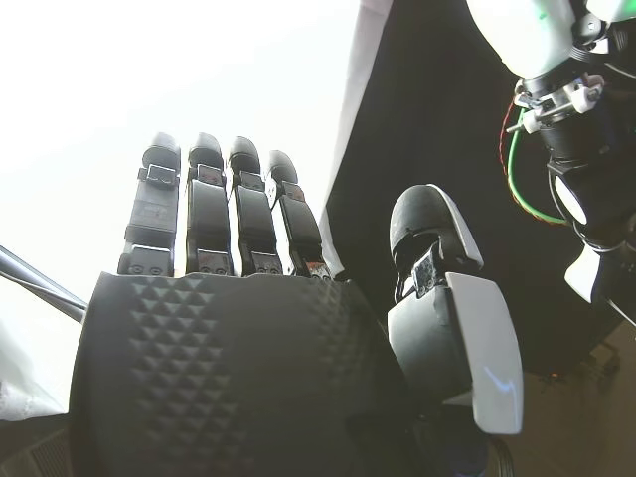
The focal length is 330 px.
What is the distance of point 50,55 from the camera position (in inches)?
12.83

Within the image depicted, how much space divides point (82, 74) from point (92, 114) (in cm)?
4.2

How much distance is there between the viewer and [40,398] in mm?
469

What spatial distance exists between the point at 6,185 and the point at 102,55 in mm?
178

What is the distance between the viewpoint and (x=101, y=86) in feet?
1.20

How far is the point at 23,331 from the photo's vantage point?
437mm

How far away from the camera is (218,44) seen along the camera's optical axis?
0.42m

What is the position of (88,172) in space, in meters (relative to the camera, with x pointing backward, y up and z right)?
(-0.396, 0.109, -0.292)

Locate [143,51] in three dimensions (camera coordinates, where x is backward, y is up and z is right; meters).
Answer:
(-0.374, 0.245, -0.214)

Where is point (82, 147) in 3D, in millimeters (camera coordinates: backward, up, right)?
(-381, 135, -289)

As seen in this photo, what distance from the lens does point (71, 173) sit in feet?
1.26

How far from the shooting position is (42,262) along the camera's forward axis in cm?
39.9

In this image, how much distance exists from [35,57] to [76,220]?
0.588 ft

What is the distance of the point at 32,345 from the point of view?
0.45 meters

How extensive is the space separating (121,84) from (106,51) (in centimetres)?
3.5

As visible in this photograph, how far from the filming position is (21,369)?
0.45 metres
